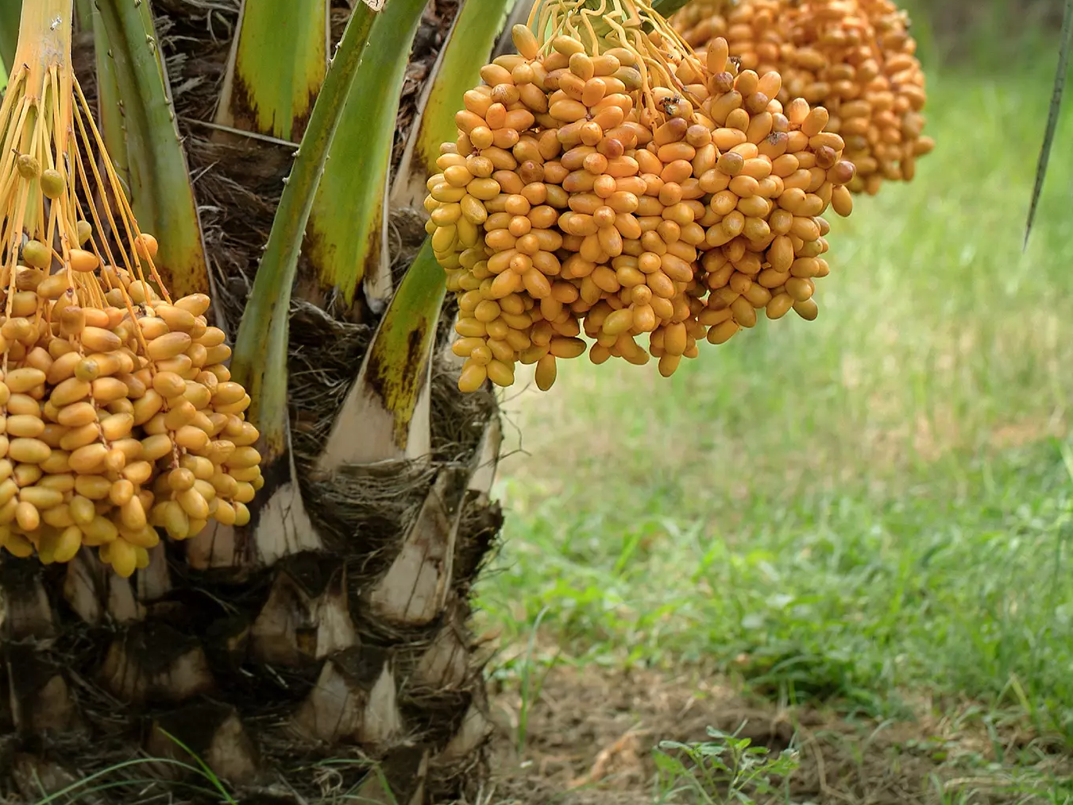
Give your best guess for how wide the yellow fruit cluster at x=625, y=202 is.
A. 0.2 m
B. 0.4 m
B
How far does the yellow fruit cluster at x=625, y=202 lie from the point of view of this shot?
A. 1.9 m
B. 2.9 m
A
